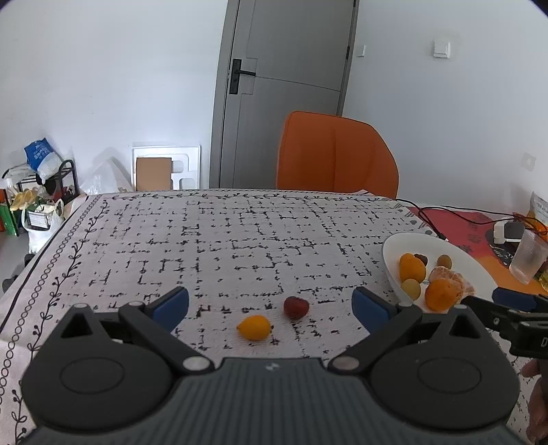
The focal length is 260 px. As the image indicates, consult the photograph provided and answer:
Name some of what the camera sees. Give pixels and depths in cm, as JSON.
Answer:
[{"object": "small yellow-orange fruit", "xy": [254, 328], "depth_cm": 21.5}, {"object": "orange chair", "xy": [337, 154], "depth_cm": 82.9}, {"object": "grey door", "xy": [284, 86], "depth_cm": 150.1}, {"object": "patterned tablecloth", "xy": [171, 260], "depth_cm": 29.4}, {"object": "table", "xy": [219, 240], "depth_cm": 34.7}, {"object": "small dark red fruit", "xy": [295, 307], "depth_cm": 24.0}]

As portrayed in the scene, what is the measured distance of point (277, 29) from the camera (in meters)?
1.274

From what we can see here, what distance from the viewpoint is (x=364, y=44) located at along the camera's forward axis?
4.240ft

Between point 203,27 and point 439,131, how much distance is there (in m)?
1.455

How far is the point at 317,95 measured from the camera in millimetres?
1582

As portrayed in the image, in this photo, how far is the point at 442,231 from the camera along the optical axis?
49.8 cm

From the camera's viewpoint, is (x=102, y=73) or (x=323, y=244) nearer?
(x=323, y=244)

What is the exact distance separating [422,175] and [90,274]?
126.7 cm

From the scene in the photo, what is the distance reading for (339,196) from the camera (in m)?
0.551

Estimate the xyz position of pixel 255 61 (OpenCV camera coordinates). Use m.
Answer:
(-0.106, -1.062, 1.368)

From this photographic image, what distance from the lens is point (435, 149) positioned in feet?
3.088

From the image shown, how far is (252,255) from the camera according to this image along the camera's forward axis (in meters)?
0.322

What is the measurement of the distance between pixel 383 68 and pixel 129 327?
1.635 m

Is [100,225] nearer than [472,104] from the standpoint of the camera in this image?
Yes

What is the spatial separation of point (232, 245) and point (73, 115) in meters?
1.749

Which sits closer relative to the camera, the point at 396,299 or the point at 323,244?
the point at 396,299

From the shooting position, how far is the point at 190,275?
10.86 inches

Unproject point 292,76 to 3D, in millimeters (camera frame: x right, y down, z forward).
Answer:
(135, -1011, 1473)
